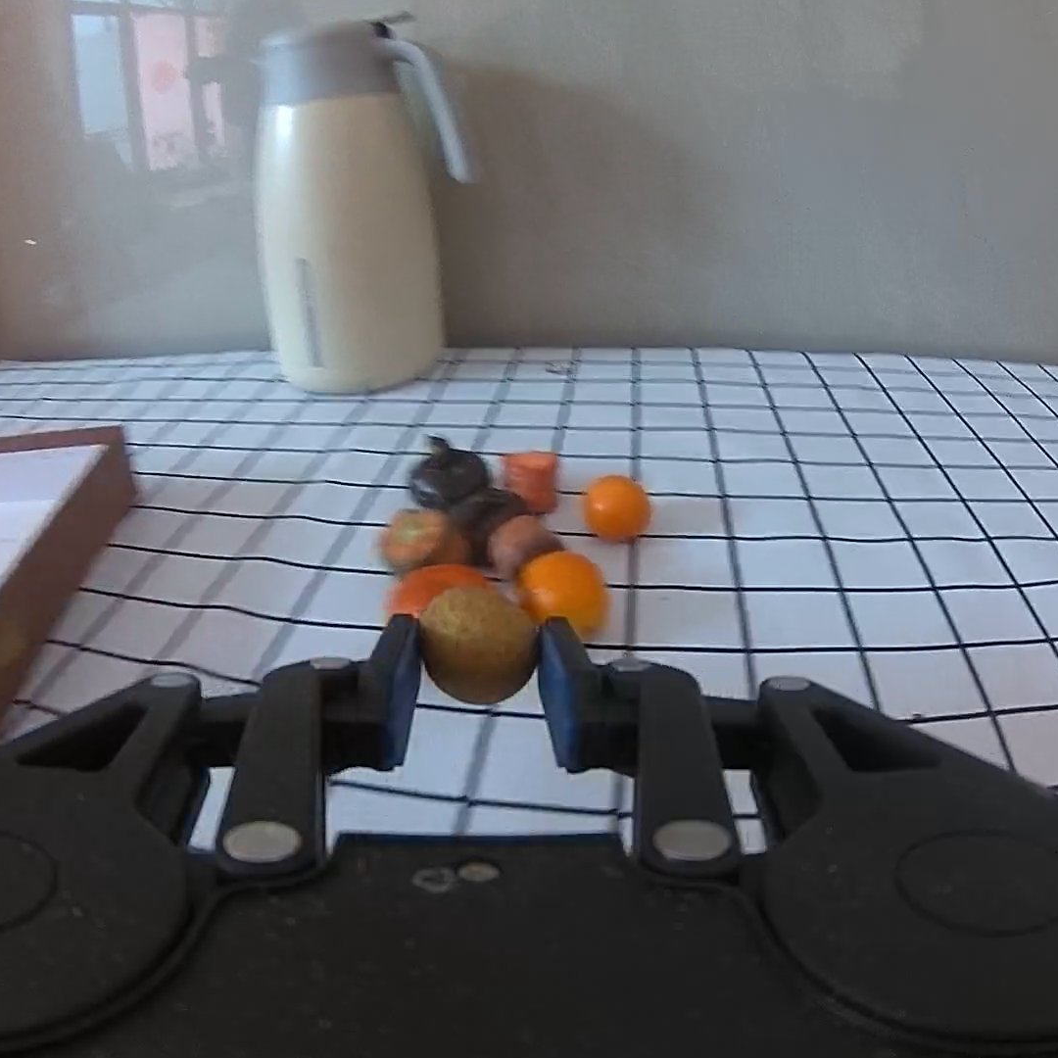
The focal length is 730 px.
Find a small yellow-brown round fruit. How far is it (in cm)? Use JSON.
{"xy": [478, 637], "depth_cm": 12.8}
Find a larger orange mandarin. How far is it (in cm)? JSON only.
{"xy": [559, 584], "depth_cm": 27.3}
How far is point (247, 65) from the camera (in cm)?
57.0
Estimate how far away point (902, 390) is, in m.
0.487
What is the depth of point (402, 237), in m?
0.509
